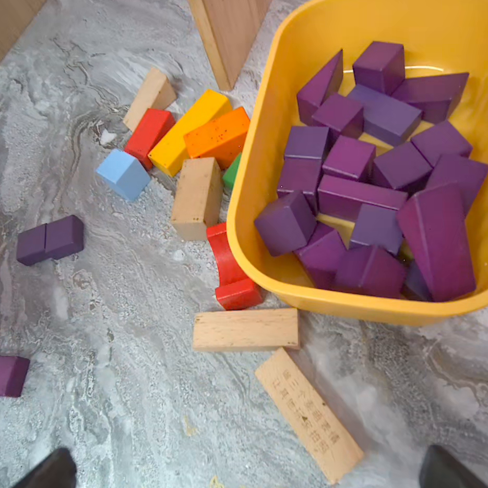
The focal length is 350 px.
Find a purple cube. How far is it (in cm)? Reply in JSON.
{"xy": [285, 222], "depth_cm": 23.8}
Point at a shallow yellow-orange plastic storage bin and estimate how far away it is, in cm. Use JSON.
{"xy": [452, 20], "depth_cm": 26.9}
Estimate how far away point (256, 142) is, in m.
0.245
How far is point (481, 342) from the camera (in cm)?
21.9
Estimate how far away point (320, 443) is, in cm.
20.6
